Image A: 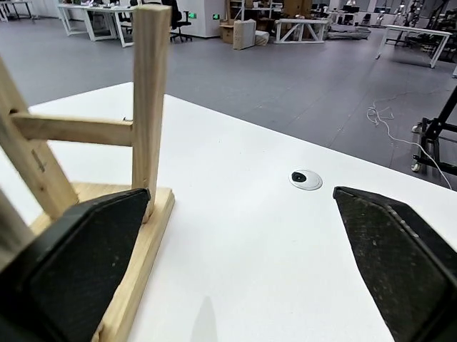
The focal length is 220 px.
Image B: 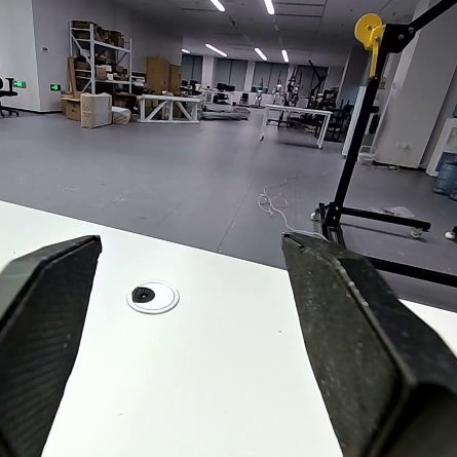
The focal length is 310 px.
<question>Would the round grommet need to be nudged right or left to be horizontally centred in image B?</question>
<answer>right</answer>
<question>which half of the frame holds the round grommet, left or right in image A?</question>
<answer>right</answer>
